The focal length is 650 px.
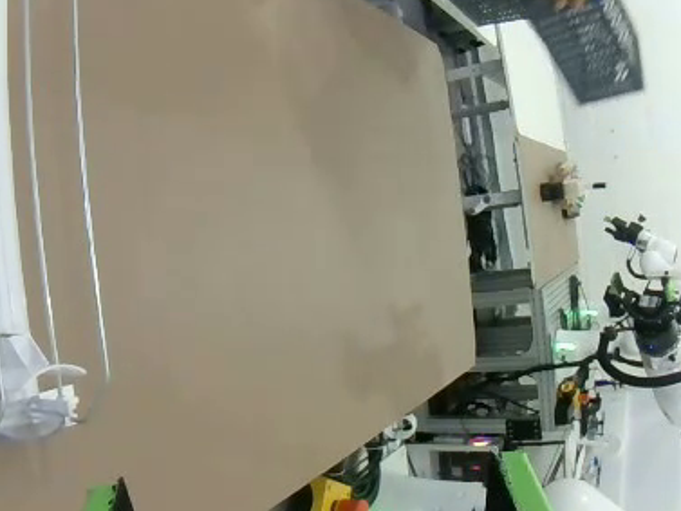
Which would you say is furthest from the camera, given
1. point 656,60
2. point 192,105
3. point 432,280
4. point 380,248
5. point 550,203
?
point 656,60

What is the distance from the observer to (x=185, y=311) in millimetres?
523

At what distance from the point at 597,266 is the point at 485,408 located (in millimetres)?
1481

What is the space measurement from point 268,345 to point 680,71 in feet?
13.143

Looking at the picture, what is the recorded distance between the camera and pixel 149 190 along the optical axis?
1.638 ft

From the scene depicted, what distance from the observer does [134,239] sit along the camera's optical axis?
1.571ft

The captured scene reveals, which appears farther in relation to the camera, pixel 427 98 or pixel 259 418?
pixel 427 98

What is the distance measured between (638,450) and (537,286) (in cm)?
86.1

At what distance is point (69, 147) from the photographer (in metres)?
0.430

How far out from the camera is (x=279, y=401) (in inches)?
24.75

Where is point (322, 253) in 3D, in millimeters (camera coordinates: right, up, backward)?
(-20, 2, -730)

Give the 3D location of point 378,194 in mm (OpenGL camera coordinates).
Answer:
(51, 83, -871)

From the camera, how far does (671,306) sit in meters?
0.955

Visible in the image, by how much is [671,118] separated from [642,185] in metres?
0.475

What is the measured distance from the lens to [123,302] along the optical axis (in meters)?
0.465

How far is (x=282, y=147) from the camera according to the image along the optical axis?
67.5cm

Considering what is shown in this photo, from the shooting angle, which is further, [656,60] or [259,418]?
[656,60]

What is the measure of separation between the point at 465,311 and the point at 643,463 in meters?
1.908

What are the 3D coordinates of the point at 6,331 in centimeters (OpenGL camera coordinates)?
(-20.4, -4.4, -36.1)

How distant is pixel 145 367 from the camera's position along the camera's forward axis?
47.7cm

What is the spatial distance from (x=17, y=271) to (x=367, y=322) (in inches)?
19.72

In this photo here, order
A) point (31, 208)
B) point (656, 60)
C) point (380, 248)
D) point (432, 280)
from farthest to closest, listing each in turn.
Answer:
point (656, 60), point (432, 280), point (380, 248), point (31, 208)

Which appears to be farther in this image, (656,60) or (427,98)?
(656,60)
